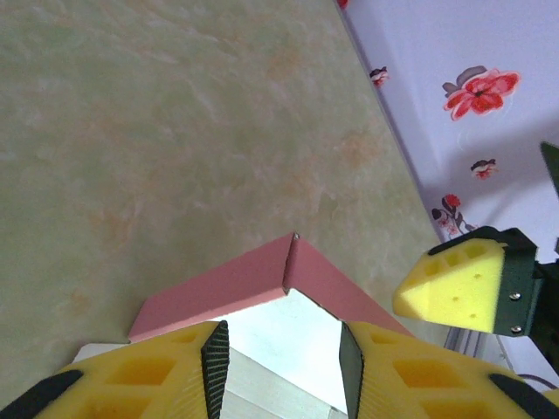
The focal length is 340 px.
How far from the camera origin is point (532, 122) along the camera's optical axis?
576 millimetres

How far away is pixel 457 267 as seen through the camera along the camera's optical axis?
182 millimetres

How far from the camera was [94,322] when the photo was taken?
0.643 feet

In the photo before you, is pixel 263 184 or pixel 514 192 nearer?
pixel 263 184

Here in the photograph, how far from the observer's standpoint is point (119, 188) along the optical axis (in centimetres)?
23.0

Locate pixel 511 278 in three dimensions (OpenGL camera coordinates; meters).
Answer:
(0.123, -0.037, -0.181)

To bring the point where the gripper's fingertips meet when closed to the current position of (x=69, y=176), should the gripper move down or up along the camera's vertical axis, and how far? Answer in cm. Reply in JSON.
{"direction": "up", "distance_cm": 5.0}

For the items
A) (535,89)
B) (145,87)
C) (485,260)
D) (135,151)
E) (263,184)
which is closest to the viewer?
(485,260)

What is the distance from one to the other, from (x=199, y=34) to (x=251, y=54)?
69 millimetres

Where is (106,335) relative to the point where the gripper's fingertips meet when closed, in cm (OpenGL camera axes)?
(-10.2, -4.4, -10.4)

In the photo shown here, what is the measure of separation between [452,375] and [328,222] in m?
0.330

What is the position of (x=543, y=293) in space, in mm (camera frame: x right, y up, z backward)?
(142, -45, -182)

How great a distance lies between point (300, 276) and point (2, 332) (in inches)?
6.02

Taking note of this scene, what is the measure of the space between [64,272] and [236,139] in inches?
7.29

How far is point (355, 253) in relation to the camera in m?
0.415

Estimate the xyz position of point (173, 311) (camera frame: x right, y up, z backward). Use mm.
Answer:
(-54, -52, -174)

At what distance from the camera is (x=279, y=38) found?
433mm

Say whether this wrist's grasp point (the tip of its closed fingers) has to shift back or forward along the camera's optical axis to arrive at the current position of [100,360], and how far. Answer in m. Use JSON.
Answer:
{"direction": "back", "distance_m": 0.028}

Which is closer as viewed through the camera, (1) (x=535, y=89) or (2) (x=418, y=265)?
(2) (x=418, y=265)

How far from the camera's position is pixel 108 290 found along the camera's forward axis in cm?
20.7

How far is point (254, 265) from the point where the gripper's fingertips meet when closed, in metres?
0.050

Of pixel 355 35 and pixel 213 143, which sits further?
pixel 355 35

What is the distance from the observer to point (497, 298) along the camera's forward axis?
186 mm

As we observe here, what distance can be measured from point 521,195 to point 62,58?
70.8cm

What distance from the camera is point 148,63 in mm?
276

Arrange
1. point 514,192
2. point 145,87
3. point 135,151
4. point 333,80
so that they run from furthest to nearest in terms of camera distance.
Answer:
point 514,192 > point 333,80 > point 145,87 > point 135,151

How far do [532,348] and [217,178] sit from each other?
2.451ft
